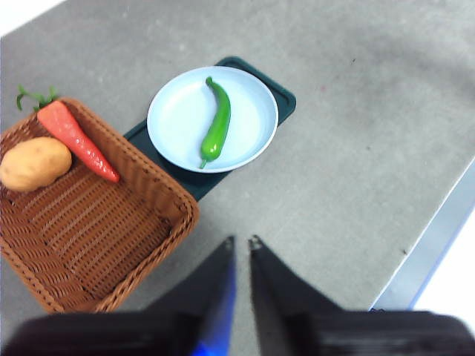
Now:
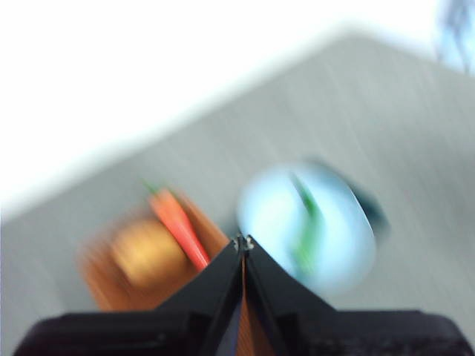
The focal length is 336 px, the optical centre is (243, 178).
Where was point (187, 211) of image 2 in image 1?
[81, 119]
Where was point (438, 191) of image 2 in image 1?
[349, 77]
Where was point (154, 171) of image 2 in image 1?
[38, 76]
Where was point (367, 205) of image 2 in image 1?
[281, 97]
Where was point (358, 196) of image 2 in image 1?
[272, 87]
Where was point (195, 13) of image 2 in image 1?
out of view
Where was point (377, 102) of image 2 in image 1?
out of view
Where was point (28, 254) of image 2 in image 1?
out of view
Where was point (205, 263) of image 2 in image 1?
[109, 173]
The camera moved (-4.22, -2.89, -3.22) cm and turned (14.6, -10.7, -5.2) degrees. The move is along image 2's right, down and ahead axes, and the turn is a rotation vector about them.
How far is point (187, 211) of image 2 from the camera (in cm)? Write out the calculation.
Match in image 1: (81, 119)
Lens distortion: small
With the camera's turn undone = (81, 119) rotated by (-14.6, 10.7, 5.2) degrees = (156, 196)
Shift in x = 156 - 187 = -31 px
Pixels from centre = 156 - 243 = -87 px
Depth = (focal length · move right - pixels from centre · move ahead) / shift = (336 · (-4.22) - (-87) · (-3.22)) / (-31) = (-1417.92 - 280.14) / (-31) = -1698.06 / (-31) = 54.8 cm
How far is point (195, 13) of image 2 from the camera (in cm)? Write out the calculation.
Match in image 1: out of view, so can't triangulate
Depth ≈ 73.7 cm
